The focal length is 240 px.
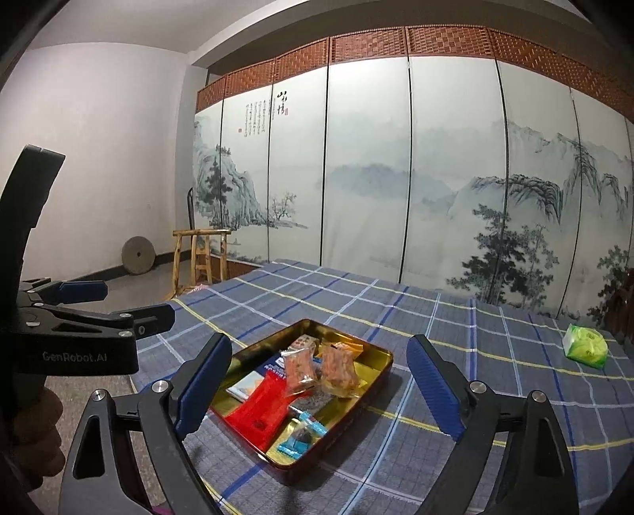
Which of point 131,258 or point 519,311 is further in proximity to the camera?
point 131,258

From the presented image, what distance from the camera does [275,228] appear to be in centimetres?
170.7

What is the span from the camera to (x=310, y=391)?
28.9 cm

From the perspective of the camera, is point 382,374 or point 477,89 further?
point 477,89

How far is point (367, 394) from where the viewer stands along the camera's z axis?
27.0cm

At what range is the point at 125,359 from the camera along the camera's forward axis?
3.09 inches

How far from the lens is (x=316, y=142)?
1343 mm

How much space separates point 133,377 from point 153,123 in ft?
11.127

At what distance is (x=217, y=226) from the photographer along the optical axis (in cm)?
202.8

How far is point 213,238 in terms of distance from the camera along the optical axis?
2.127m

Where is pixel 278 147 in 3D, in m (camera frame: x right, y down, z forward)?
(-0.269, -0.831, 1.515)

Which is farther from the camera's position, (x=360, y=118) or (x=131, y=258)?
(x=131, y=258)

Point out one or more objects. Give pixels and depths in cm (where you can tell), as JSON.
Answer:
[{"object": "tin", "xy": [296, 466], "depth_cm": 17.0}, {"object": "green packet", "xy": [587, 347]}]

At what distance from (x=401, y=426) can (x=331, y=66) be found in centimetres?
170.8

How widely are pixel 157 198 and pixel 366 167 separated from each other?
9.124ft

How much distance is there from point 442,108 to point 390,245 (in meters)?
0.802

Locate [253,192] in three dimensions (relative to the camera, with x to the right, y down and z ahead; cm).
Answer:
(-48.4, -57.6, 173.6)

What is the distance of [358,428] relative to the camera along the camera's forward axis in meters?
0.259
